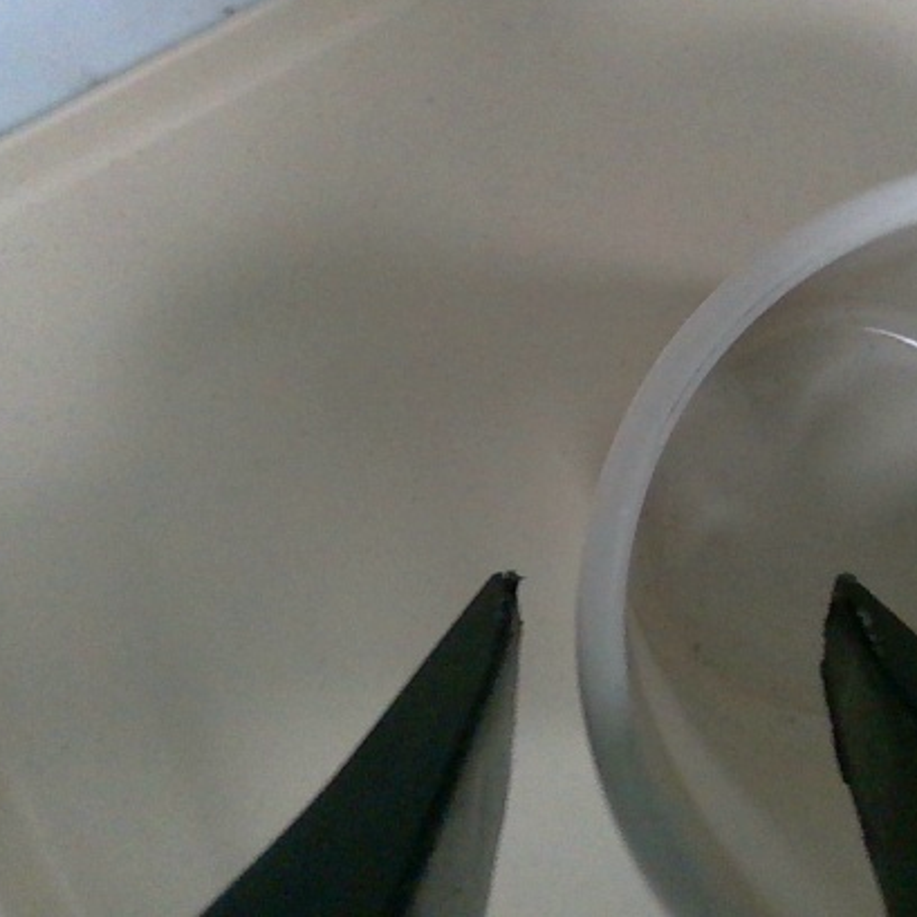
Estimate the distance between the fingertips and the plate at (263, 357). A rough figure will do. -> 106 millimeters
